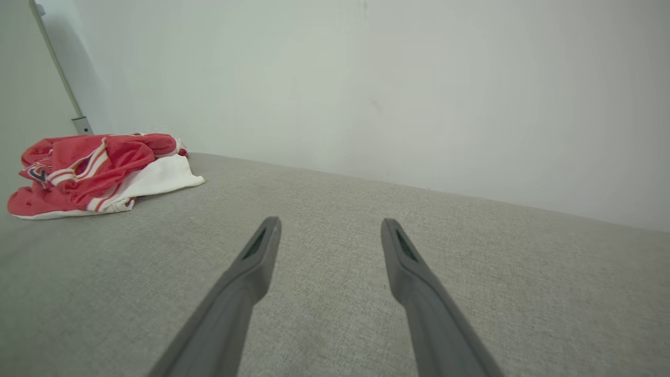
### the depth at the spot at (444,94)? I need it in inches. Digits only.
17.2

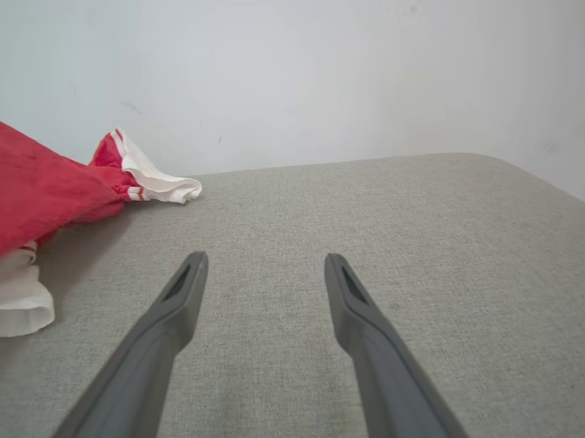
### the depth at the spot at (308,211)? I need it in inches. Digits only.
11.8

